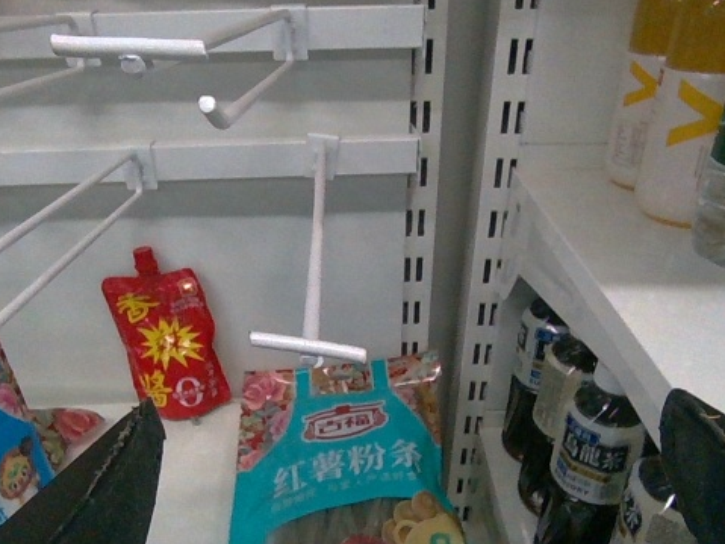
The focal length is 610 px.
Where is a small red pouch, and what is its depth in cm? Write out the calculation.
Position in the image: (164, 346)
Edge pixels: (124, 347), (213, 317)
Size in the image = √((213 − 124)² + (347 − 317)²) = 94 px
Real size ≈ 9.0 cm
Depth = focal length × real size ÷ size in the image = 610 × 9.0 ÷ 94 = 58.4 cm
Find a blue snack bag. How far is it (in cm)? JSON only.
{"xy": [354, 537], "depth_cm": 42.8}
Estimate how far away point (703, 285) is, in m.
0.353
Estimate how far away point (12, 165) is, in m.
0.474
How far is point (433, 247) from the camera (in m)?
0.595
